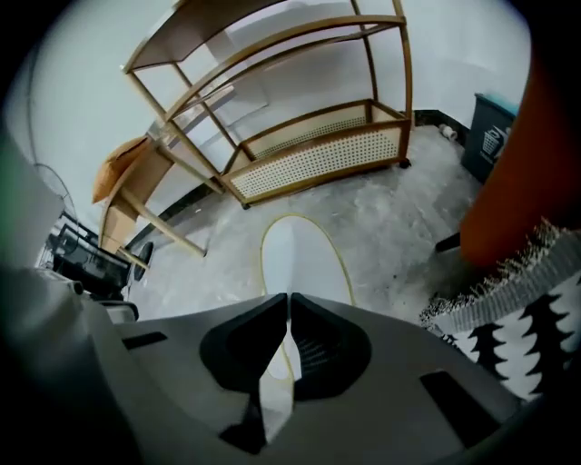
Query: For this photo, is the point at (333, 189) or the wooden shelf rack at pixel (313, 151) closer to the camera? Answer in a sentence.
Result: From the camera's viewpoint, the closer of the point at (333, 189) and the wooden shelf rack at pixel (313, 151) is the wooden shelf rack at pixel (313, 151).
